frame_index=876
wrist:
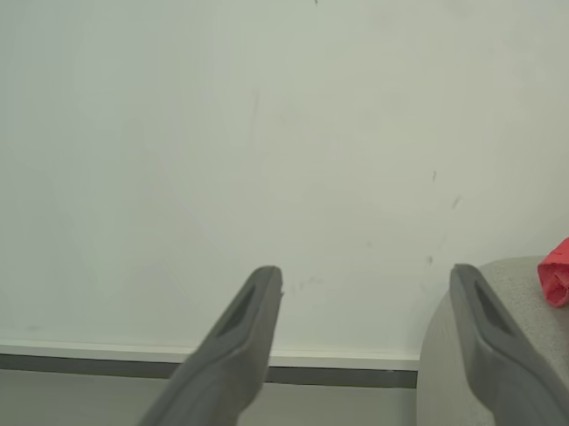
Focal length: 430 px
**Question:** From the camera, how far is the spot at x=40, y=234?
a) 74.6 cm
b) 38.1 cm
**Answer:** a) 74.6 cm

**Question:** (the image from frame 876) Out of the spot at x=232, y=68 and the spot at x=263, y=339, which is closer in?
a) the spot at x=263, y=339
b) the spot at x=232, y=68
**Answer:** a) the spot at x=263, y=339

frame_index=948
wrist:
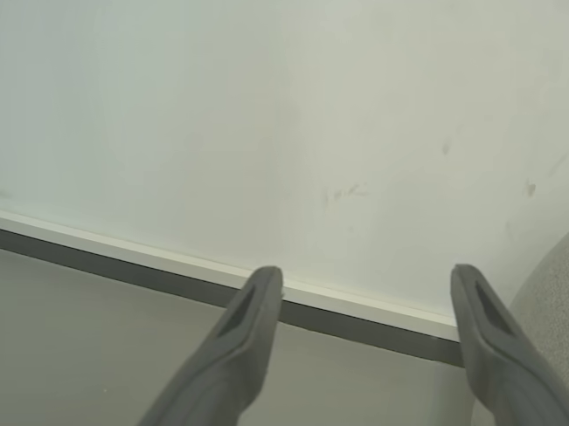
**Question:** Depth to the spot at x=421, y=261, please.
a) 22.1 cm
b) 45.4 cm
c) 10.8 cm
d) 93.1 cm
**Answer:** b) 45.4 cm

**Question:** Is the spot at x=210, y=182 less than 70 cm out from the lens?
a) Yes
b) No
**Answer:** a) Yes

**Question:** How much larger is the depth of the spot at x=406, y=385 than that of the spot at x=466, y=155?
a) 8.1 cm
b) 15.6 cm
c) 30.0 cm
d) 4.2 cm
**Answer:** a) 8.1 cm

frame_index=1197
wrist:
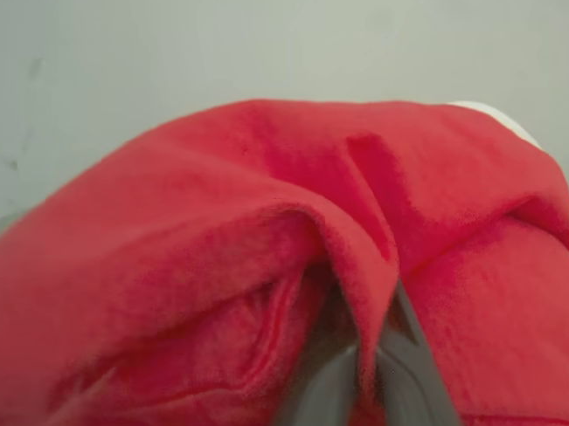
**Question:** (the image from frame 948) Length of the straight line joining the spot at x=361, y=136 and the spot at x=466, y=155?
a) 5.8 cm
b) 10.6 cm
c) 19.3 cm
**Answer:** b) 10.6 cm

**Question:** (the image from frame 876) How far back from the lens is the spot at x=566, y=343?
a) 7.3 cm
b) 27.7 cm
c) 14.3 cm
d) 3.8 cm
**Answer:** b) 27.7 cm

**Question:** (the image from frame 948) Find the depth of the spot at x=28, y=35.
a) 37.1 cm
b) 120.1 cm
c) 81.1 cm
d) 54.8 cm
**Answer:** d) 54.8 cm

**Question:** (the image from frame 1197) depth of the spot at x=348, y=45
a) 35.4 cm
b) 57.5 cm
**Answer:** a) 35.4 cm

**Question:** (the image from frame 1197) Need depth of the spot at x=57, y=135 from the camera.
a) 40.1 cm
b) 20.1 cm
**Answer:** a) 40.1 cm

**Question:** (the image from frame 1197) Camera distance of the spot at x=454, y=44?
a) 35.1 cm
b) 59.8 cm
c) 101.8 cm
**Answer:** a) 35.1 cm

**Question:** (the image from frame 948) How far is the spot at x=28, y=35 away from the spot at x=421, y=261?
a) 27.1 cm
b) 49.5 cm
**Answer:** b) 49.5 cm

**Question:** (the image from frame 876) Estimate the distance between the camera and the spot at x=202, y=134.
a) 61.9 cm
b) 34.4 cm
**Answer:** a) 61.9 cm

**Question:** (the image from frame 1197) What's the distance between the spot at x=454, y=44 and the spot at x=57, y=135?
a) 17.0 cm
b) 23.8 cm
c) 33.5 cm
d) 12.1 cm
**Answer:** c) 33.5 cm

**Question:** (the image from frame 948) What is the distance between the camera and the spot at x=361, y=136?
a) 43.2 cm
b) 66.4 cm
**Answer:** a) 43.2 cm

